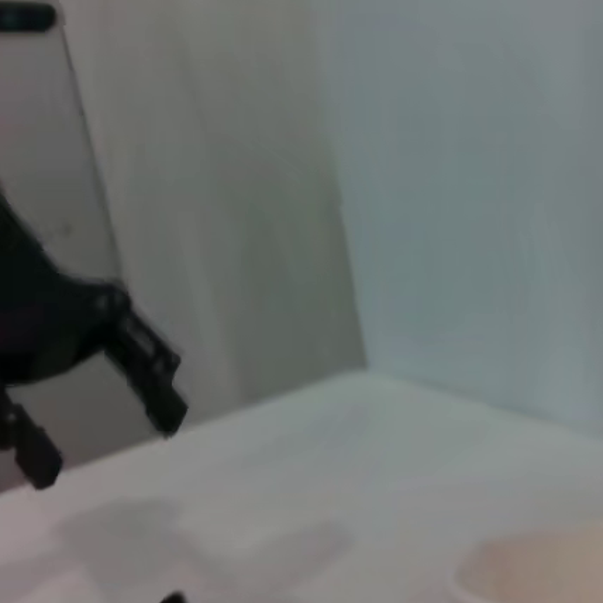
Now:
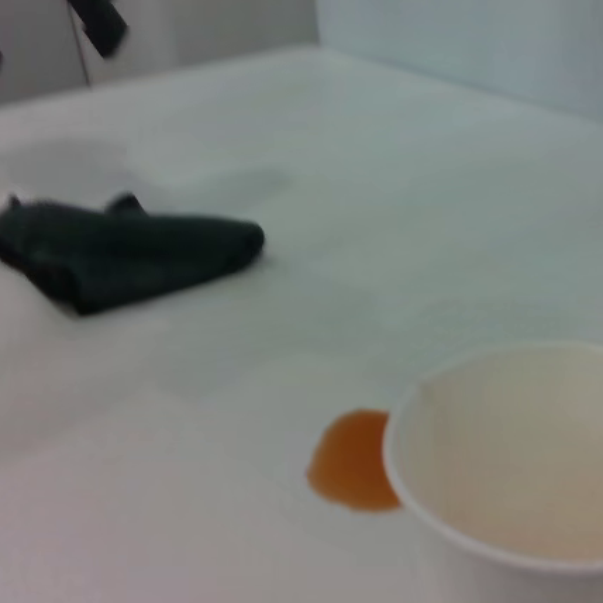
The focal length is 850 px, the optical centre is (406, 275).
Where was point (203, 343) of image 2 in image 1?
out of view
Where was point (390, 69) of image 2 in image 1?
[438, 392]
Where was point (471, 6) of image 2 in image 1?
[512, 334]
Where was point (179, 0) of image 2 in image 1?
[233, 316]
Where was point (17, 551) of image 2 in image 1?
out of view
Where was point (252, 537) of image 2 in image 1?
out of view
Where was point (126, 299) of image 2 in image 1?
out of view
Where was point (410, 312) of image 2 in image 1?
out of view
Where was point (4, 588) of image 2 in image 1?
out of view
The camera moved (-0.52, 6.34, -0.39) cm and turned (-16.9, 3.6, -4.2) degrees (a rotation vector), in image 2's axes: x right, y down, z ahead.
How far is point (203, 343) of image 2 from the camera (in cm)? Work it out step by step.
In image 1: out of view, so can't triangulate
Depth by eye ≈ 38.1 cm
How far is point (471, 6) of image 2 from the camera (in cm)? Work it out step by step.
In image 1: (512, 334)
Lens distortion: small
Corrected for the turn = (512, 334) rotated by (16.9, -3.6, 4.2) degrees = (464, 86)
Parallax in y = 86 - 6 = 80 px
Pixels from centre = 86 - 275 = -189 px
Depth = (focal length · move down - pixels from centre · move ahead) / parallax = (850 · 6.34 - (-189) · (-0.39)) / 80 = (5389 - 73.71) / 80 = 5315.29 / 80 = 66.4 cm
